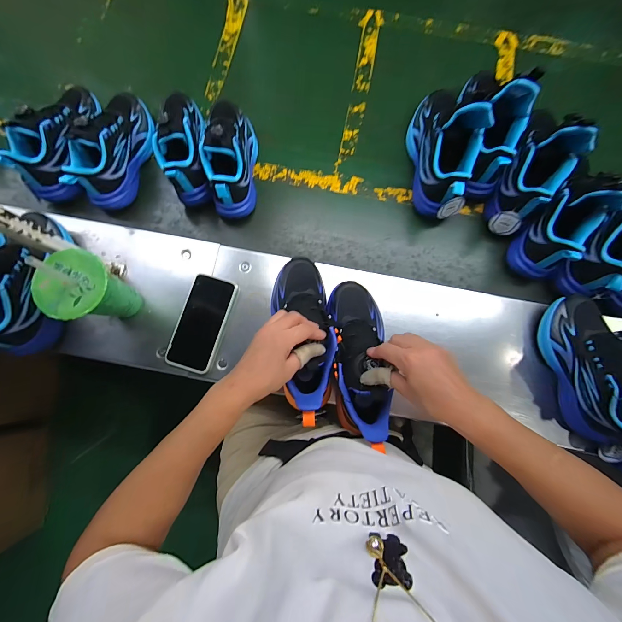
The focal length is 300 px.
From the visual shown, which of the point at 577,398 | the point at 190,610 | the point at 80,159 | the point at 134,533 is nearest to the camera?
the point at 190,610

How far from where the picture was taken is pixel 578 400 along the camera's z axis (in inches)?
18.02

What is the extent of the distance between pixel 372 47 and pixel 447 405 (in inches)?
29.72

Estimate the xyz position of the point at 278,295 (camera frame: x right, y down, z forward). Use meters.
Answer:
(-0.052, -0.026, 0.479)

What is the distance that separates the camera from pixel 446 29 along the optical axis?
0.665 m

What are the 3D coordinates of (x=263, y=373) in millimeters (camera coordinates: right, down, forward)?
(-53, 70, 328)

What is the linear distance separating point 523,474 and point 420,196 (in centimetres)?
45.8

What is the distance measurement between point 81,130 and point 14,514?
1210mm

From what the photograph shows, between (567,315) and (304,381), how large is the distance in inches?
17.08

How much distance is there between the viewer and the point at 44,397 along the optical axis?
1.032 metres

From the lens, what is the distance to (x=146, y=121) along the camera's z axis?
0.575 meters

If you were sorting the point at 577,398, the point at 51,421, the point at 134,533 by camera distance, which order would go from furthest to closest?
the point at 51,421 > the point at 577,398 > the point at 134,533

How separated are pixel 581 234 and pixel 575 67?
452 mm

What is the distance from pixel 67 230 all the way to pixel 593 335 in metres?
0.885

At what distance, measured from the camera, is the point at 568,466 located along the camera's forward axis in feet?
0.944

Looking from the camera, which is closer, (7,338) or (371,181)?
(7,338)

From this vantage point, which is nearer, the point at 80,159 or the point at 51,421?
the point at 80,159

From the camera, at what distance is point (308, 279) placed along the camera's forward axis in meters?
0.475

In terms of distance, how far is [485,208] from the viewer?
1.895 feet

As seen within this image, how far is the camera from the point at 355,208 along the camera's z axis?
0.578 meters

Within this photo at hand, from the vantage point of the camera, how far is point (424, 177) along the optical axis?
53.4 cm

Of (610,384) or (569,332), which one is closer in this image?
(610,384)

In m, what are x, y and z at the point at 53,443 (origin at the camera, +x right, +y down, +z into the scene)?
(-0.924, 0.476, 1.062)
